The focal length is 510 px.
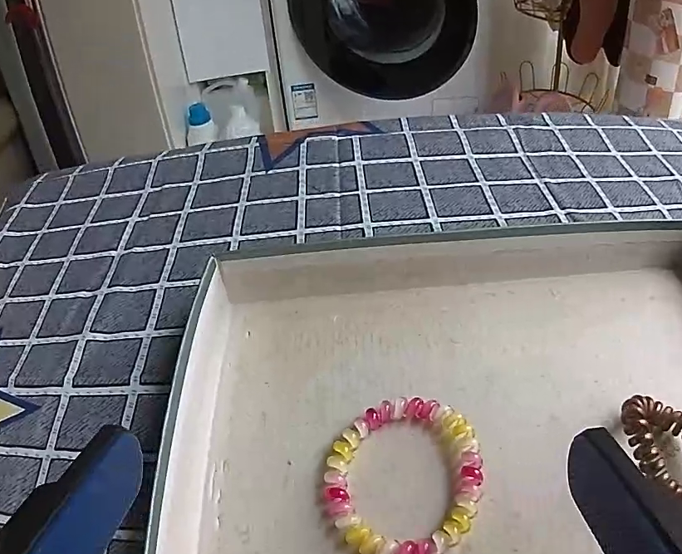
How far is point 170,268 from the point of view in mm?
312

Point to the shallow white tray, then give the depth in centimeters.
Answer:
[183,404], 20.0 centimeters

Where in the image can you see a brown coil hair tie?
[677, 460]

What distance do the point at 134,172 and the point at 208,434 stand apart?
0.905ft

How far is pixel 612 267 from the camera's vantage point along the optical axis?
266 mm

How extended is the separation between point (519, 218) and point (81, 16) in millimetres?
992

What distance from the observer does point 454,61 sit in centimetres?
110.9

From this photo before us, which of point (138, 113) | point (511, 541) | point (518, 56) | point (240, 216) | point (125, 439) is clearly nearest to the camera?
point (125, 439)

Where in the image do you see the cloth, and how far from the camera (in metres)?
(100, 255), 0.331 metres

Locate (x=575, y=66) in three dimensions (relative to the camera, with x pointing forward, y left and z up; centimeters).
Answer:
(115.8, -60.7, 55.3)

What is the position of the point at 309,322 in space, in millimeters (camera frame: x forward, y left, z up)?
(264, 16, -24)

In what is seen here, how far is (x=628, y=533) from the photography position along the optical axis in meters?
0.07

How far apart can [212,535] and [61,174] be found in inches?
15.13

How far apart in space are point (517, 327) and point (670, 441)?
0.10m

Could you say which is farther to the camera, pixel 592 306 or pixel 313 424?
pixel 592 306

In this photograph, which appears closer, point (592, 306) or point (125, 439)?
point (125, 439)

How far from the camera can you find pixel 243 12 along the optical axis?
4.004 ft

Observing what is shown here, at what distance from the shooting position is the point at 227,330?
26.2cm

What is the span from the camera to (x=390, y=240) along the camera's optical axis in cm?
26.1

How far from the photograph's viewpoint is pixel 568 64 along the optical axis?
3.937 feet
